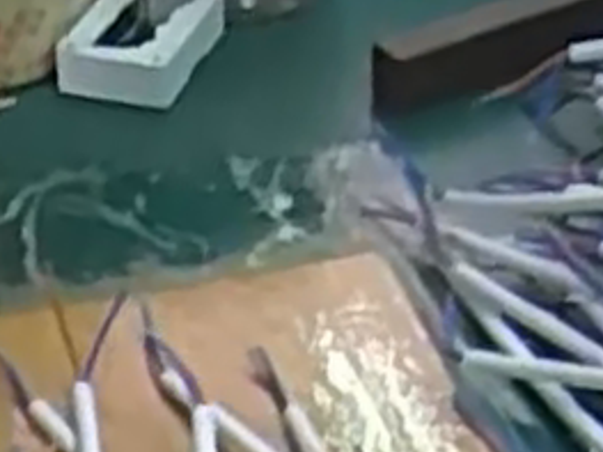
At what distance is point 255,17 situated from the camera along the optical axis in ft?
1.890

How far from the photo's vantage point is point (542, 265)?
17.32 inches

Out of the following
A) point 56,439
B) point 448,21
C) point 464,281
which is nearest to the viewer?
point 56,439

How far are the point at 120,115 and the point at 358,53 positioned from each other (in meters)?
0.079

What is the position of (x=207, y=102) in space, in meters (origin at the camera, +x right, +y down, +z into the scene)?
(-0.030, -0.039, 0.532)

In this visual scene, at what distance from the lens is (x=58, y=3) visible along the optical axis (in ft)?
1.787

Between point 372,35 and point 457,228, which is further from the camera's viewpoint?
point 372,35

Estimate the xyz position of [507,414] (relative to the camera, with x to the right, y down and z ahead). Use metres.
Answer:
(0.049, 0.045, 0.414)

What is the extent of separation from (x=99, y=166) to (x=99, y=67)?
0.136 feet

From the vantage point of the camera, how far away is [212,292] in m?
0.457

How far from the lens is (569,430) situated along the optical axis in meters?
0.407

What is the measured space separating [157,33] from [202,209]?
0.079 metres

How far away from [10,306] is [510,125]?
0.157m

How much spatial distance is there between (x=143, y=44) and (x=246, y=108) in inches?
1.91

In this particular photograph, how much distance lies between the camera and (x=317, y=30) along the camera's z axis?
0.564 metres

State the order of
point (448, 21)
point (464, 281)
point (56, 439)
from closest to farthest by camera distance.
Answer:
point (56, 439)
point (464, 281)
point (448, 21)

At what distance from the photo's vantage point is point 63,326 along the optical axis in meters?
0.433

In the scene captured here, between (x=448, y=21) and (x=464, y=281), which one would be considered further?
(x=448, y=21)

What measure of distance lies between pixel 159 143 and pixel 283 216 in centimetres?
5.4

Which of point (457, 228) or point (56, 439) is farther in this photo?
point (457, 228)

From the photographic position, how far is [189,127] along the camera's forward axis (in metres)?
0.522

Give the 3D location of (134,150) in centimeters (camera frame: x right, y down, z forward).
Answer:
(-5.1, -2.3, 51.7)

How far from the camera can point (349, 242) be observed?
1.553 ft
